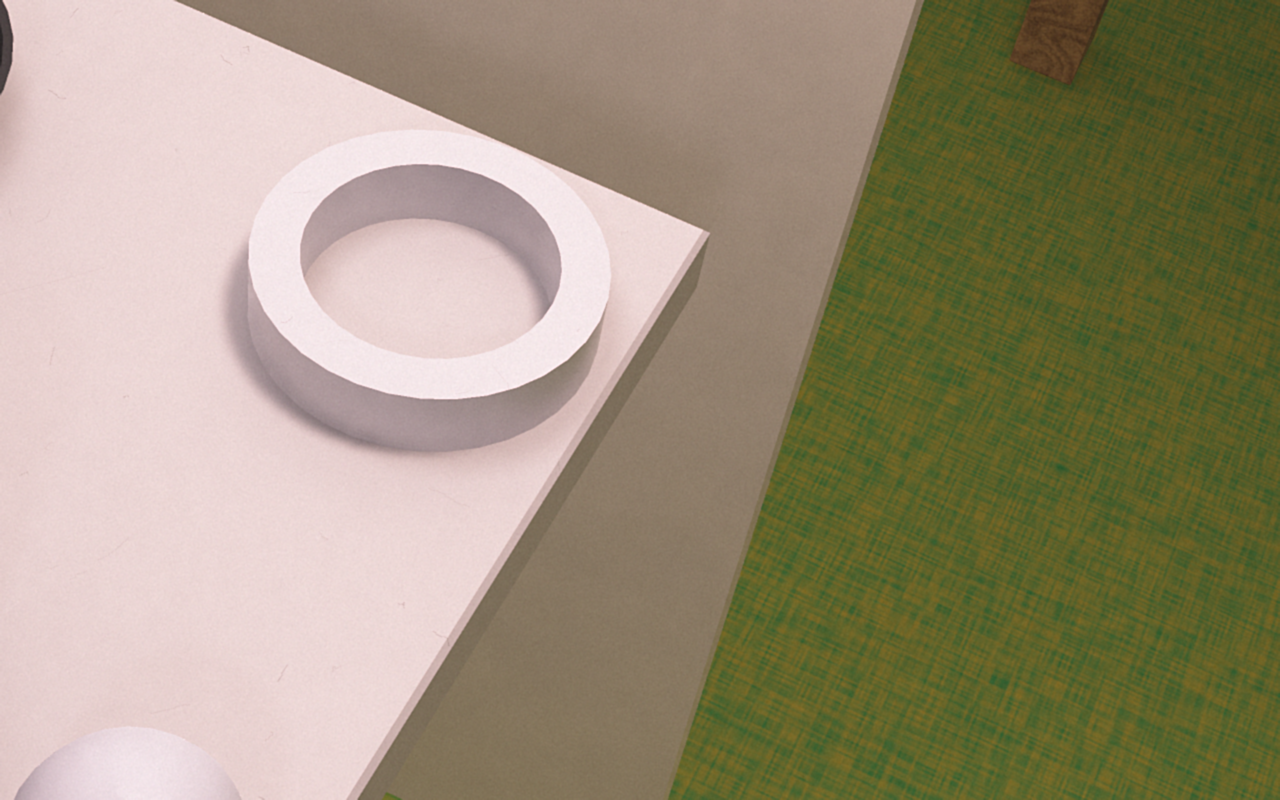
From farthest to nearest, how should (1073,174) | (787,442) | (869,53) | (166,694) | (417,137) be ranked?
(1073,174)
(787,442)
(869,53)
(417,137)
(166,694)

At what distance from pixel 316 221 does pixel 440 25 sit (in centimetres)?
34.6

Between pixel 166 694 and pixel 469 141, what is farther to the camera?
pixel 469 141

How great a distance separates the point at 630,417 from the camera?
3.679 feet

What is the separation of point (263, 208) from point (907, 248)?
128.8 centimetres

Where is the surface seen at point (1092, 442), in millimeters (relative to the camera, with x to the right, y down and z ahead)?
(361, 34, 1790)

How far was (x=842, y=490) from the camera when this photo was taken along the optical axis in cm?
172.2

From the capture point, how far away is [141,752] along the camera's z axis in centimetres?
50.4

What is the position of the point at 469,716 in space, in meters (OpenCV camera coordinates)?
(-0.106, 0.196, 1.390)

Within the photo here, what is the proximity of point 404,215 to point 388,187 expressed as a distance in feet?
0.048

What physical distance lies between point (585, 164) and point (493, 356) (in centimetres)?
39.1

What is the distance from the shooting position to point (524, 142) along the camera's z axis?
3.338 feet

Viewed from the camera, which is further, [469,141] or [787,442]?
[787,442]

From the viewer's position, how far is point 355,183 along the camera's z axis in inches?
26.33

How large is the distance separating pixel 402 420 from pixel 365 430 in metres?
0.013

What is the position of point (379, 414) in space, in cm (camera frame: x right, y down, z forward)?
(-7.3, 0.4, 62.6)

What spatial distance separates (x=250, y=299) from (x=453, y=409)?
71 millimetres

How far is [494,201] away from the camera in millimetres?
681

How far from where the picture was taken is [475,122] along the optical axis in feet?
3.352

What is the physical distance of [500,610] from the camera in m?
1.293

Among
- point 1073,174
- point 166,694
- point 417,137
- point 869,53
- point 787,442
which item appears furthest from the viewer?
point 1073,174

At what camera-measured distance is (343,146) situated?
0.674 meters

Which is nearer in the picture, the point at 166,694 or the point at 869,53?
the point at 166,694
